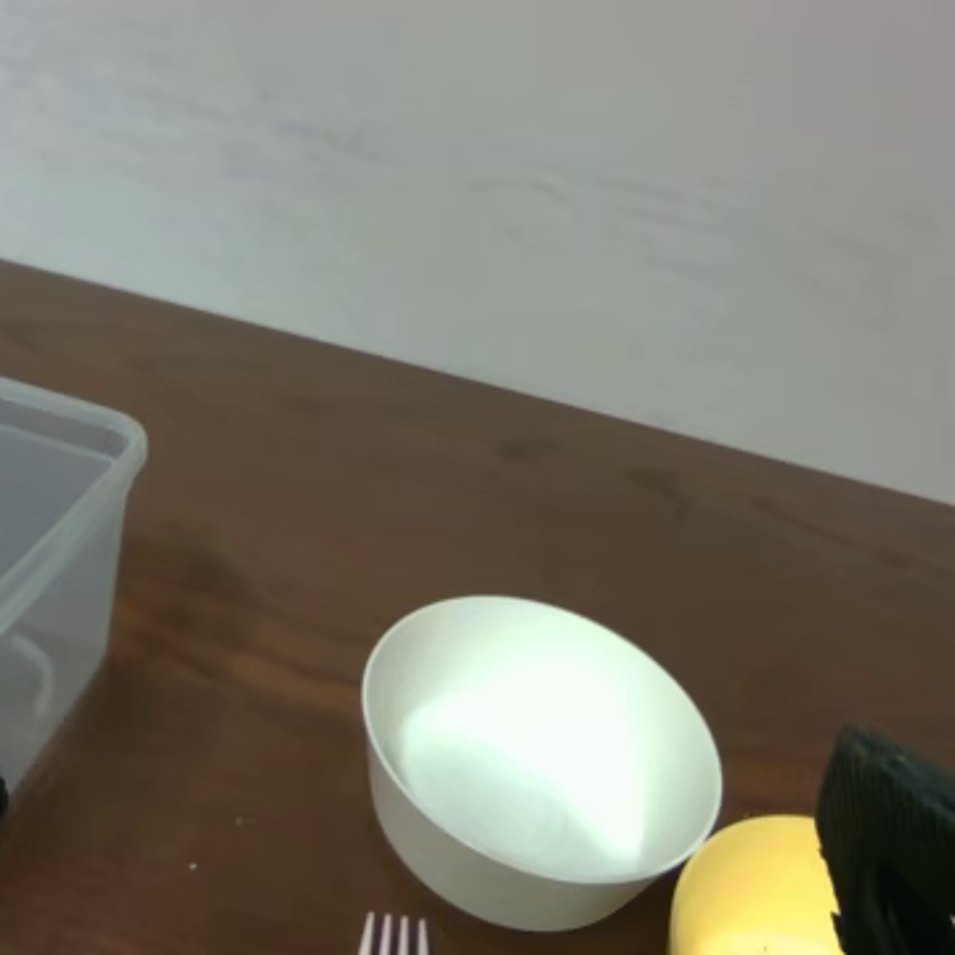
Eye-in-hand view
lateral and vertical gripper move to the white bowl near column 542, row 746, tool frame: 5.6 centimeters right / 16.3 centimeters down.
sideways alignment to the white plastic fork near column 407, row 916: 0.3 centimeters right.
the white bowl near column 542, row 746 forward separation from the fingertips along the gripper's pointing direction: 18.8 centimeters.
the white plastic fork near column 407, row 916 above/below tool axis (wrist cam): 16.3 centimeters down.
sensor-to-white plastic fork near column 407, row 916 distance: 26.5 centimeters.
